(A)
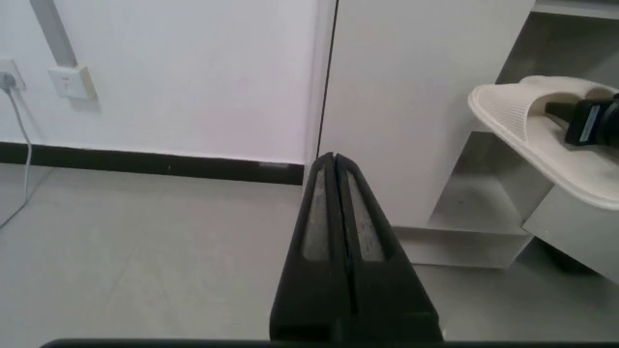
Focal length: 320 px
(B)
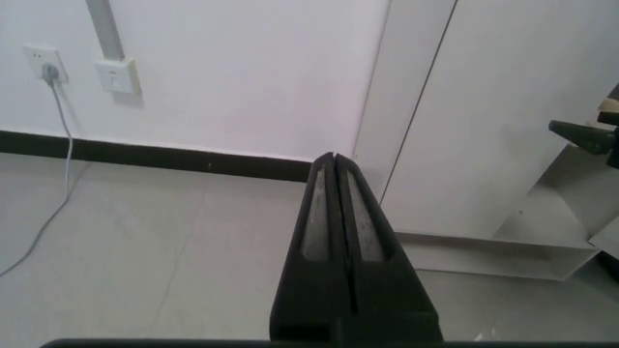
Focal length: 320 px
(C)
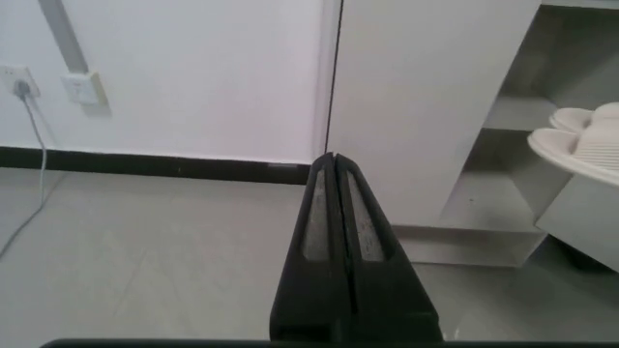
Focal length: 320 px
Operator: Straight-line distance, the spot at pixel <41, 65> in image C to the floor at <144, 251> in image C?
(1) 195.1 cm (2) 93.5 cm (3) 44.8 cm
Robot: (3)
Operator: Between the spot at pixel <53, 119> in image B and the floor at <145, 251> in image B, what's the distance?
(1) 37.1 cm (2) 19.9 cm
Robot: (1)
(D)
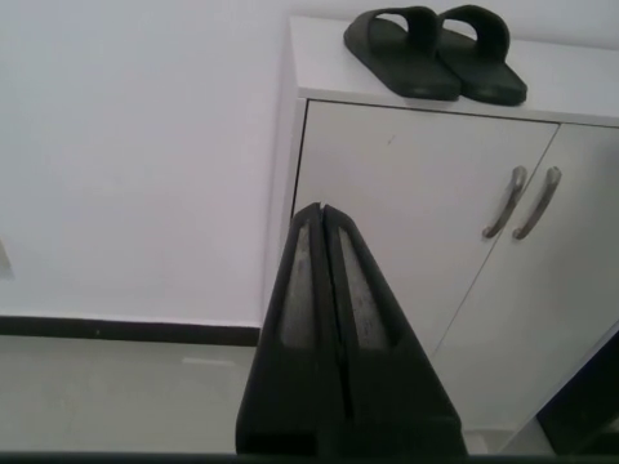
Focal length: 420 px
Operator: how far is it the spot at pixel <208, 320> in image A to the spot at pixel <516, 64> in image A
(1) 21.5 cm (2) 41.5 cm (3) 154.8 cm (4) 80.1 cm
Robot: (4)
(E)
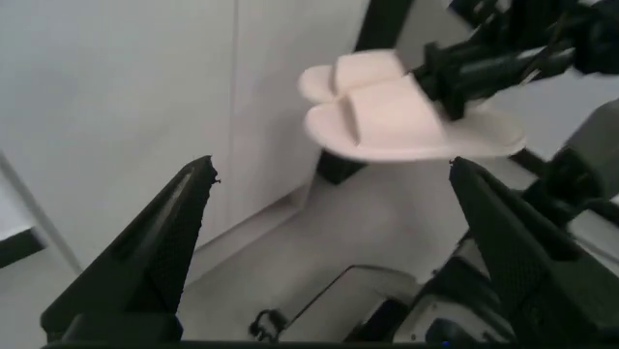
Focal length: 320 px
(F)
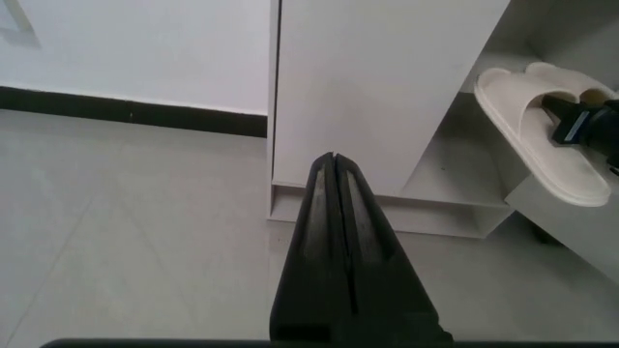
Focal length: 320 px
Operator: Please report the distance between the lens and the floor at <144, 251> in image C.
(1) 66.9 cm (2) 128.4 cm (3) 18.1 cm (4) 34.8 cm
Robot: (1)
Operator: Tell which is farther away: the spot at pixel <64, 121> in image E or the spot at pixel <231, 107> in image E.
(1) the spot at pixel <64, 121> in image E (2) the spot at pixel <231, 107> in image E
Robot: (2)
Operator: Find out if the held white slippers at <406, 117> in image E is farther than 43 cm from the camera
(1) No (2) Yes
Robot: (1)
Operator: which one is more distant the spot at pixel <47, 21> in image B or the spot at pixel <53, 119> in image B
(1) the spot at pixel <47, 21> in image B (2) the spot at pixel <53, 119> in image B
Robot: (2)
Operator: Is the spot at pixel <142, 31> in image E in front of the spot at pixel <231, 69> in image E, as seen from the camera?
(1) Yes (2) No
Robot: (1)
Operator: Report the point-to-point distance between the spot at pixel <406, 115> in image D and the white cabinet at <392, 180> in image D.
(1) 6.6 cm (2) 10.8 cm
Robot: (1)
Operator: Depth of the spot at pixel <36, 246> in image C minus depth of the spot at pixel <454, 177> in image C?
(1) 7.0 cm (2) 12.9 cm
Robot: (2)
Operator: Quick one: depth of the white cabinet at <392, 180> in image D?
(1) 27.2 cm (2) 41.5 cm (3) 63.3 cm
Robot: (2)
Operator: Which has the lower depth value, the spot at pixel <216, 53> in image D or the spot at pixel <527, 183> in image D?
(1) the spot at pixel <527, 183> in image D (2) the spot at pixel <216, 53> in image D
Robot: (1)
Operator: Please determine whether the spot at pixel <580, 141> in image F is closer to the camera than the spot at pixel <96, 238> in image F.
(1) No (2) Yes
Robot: (2)
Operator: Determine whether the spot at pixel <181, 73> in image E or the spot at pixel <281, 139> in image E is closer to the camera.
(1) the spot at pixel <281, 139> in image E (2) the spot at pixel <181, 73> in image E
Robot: (2)
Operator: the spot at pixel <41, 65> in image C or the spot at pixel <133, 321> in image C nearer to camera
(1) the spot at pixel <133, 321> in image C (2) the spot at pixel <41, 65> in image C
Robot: (1)
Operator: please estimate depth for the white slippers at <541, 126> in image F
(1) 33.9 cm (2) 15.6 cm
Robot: (1)
